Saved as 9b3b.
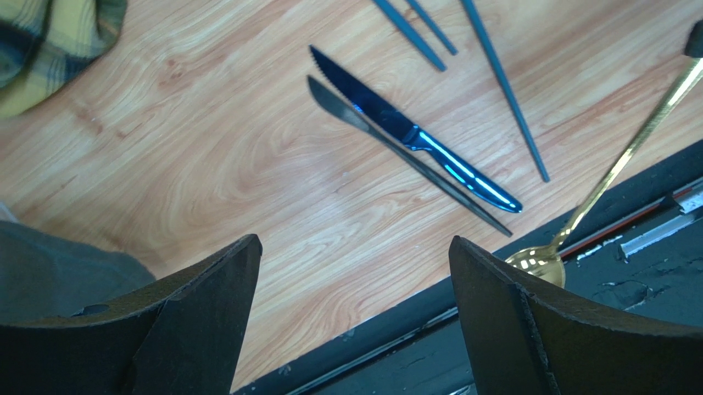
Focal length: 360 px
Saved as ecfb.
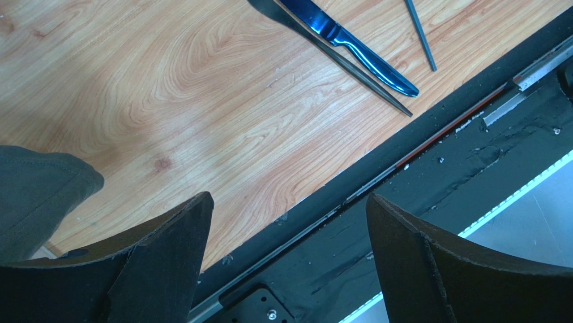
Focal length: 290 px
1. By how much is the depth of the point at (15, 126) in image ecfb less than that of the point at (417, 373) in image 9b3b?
85 mm
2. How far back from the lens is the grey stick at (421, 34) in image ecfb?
Roughly 292 mm
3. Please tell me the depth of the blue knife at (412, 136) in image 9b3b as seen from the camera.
Roughly 290 mm
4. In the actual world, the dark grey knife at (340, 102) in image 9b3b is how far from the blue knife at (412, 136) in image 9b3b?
Roughly 65 mm
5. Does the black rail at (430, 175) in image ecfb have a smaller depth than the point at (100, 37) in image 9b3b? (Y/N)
N
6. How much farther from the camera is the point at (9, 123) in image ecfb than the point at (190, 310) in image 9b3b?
161 mm
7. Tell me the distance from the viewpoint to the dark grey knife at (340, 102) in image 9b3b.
Roughly 291 mm
